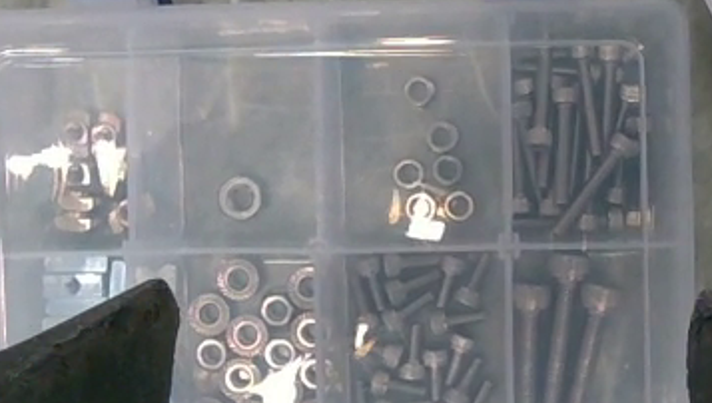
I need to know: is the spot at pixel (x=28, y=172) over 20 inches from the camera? no
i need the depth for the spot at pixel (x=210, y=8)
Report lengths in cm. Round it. 24 centimetres
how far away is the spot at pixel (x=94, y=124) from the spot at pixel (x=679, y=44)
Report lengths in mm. 163 millimetres
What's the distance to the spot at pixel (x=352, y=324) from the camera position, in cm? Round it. 24 centimetres
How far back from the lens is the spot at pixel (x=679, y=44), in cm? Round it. 23 centimetres
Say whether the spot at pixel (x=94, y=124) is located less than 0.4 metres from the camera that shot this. yes
